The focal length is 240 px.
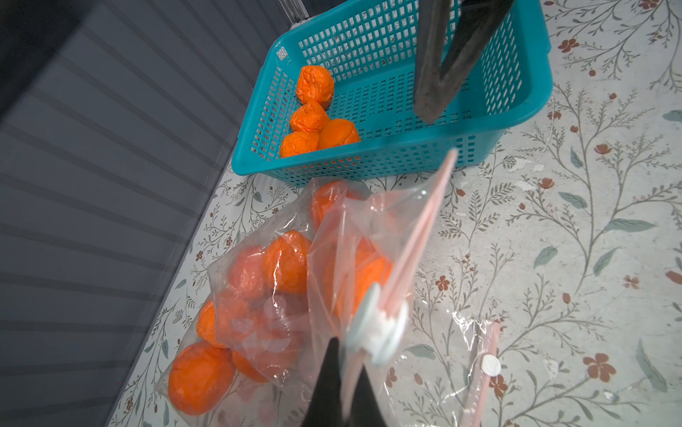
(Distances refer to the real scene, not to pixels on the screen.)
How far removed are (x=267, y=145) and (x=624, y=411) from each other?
445 mm

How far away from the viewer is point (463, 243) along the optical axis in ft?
0.855

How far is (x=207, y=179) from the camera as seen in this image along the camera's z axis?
0.542 meters

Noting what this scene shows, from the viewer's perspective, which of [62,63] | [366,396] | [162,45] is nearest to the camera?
[366,396]

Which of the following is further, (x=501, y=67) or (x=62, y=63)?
(x=62, y=63)

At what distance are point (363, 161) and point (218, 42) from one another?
492 mm

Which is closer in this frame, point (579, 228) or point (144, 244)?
point (579, 228)

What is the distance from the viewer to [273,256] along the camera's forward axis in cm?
26.9

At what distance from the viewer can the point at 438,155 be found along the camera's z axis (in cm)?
26.1

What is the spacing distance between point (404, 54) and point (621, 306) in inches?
15.21

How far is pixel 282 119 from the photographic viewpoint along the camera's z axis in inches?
15.99

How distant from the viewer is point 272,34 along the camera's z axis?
65.6 centimetres

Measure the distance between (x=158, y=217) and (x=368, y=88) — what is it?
460 mm

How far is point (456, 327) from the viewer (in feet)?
0.767

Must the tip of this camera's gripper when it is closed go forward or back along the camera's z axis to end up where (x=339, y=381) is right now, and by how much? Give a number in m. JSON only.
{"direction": "back", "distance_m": 0.024}

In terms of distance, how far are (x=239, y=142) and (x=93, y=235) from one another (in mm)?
294

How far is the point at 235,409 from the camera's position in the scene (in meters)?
0.305

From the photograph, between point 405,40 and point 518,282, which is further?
point 405,40

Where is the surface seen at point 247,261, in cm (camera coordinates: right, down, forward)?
(-11.3, 5.5, 28.9)

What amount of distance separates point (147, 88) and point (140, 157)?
0.118m

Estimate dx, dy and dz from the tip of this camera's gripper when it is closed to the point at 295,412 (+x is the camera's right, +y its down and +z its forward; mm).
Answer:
(-52, 161, 176)

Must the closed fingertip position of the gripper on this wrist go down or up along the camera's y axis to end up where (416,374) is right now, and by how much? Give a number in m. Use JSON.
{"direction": "down", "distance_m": 0.098}

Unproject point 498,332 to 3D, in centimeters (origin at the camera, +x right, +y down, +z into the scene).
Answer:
(14.2, 10.1, 21.7)

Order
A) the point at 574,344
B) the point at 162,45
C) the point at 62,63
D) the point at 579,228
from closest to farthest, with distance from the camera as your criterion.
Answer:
the point at 574,344
the point at 579,228
the point at 62,63
the point at 162,45

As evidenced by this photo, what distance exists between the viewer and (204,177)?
1.757 feet

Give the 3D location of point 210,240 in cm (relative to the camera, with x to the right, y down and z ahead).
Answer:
(-25.1, 5.0, 45.8)

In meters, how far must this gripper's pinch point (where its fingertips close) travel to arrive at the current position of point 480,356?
0.188
